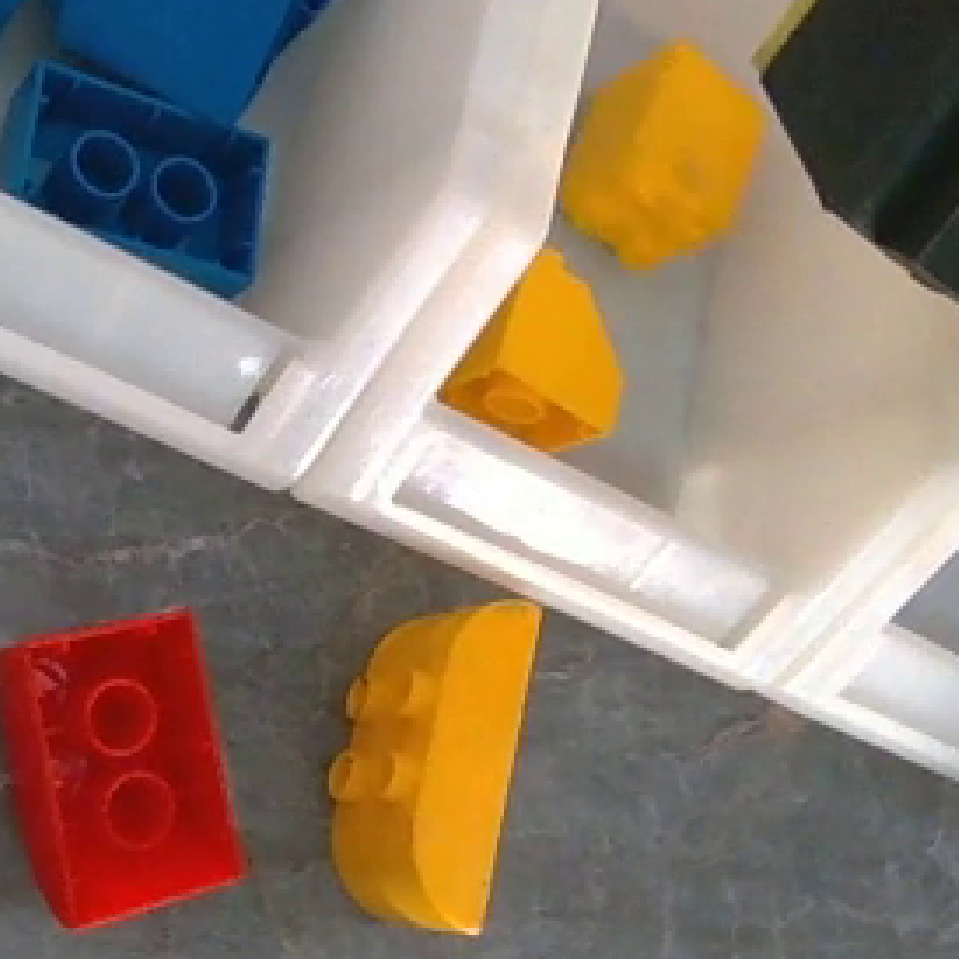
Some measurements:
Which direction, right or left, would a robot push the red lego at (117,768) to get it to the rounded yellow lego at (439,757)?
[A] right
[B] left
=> A
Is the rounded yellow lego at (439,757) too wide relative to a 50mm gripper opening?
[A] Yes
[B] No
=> B
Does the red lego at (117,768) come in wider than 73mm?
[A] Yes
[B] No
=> B
